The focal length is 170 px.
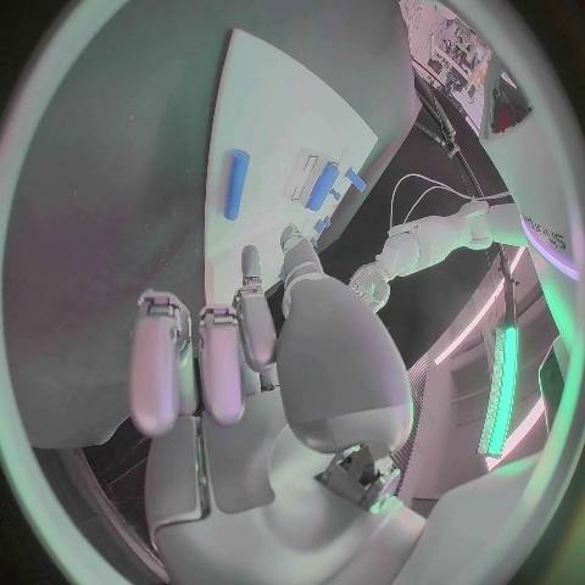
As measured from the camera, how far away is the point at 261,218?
208mm

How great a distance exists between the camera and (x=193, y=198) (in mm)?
115

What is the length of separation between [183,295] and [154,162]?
144mm

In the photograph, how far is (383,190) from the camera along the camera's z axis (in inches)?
26.32

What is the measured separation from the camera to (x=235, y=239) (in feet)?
0.643

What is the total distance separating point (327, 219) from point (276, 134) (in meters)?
0.294

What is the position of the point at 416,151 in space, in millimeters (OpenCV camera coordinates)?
(583, -505, 503)

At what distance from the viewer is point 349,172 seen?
0.926 feet

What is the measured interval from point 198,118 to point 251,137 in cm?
4.8

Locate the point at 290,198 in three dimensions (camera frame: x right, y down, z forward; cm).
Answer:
(0.6, -10.0, 20.7)

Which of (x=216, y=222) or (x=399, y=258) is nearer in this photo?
(x=216, y=222)

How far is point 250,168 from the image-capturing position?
0.136 m

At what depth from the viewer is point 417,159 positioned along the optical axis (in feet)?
1.683

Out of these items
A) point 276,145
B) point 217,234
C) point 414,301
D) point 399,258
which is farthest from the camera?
point 414,301

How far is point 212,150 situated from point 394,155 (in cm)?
84.0

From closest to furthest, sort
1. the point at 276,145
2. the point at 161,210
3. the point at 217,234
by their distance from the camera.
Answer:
the point at 161,210 < the point at 276,145 < the point at 217,234

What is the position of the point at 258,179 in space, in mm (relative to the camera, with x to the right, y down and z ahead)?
(-28, -92, 154)

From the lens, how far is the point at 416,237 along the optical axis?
0.350 m

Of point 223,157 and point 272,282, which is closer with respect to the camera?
point 223,157

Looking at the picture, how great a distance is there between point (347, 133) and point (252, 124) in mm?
181

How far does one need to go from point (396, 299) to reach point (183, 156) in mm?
1215

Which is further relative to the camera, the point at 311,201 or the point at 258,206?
the point at 311,201

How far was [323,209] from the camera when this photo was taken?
1.129 ft
